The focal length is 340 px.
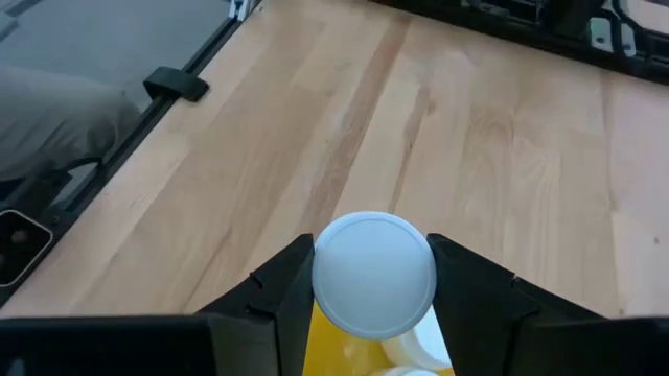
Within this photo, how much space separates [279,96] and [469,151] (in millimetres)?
195

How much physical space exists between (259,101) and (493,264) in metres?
0.299

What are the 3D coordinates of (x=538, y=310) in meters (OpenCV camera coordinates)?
(0.036, 0.021, 0.059)

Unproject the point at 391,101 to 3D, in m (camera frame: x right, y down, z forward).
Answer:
(0.057, -0.090, 0.350)

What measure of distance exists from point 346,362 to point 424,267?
16.3cm

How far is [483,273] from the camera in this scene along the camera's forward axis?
2.98 inches

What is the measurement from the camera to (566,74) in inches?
15.44

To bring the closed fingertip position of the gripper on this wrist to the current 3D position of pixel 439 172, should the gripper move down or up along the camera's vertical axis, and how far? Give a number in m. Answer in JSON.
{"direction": "up", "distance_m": 0.034}

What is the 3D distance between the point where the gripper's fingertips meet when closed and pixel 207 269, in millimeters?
182

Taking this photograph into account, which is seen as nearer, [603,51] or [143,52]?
[603,51]

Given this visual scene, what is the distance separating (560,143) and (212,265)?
0.347 metres

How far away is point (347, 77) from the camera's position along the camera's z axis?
36.2 centimetres

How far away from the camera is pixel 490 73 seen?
1.256 feet

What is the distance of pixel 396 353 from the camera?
7.81 inches

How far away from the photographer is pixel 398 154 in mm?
318

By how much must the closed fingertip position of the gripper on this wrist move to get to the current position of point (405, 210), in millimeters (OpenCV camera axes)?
(48, 0, 180)

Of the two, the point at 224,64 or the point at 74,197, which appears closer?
the point at 74,197

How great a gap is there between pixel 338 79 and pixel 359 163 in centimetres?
10.7

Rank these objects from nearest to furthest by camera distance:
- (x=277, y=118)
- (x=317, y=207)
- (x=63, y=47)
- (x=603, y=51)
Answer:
(x=317, y=207), (x=277, y=118), (x=603, y=51), (x=63, y=47)

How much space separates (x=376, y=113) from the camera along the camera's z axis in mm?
341

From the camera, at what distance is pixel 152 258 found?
25.3 centimetres

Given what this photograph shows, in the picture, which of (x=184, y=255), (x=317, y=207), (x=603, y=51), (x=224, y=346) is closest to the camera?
(x=224, y=346)

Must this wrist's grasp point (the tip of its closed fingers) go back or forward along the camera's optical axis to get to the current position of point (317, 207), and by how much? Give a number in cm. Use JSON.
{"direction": "forward", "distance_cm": 17.5}

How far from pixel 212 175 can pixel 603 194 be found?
14.03 inches

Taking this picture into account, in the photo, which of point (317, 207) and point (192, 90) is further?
point (192, 90)

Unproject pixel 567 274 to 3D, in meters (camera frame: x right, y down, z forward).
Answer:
(0.187, 0.069, 0.271)

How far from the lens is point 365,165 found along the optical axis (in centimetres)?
30.8
